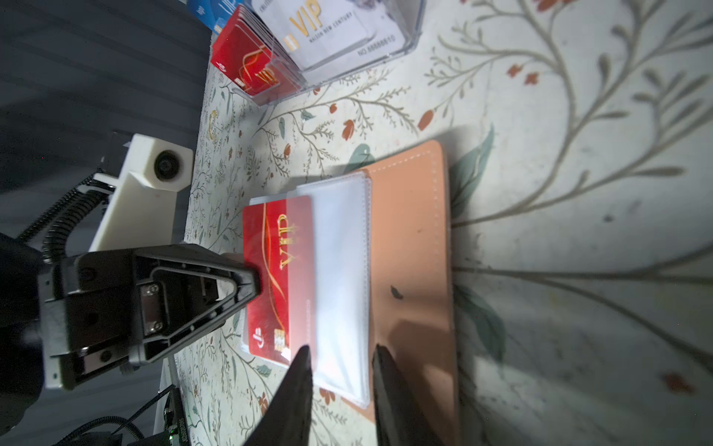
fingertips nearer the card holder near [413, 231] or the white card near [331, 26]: card holder
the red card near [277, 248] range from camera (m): 0.15
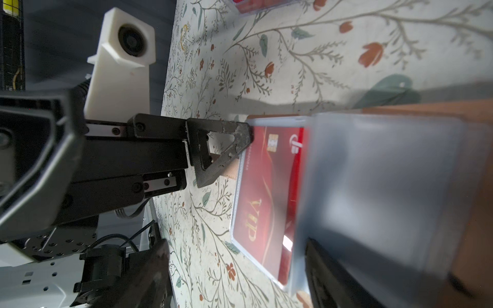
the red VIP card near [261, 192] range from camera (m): 0.12
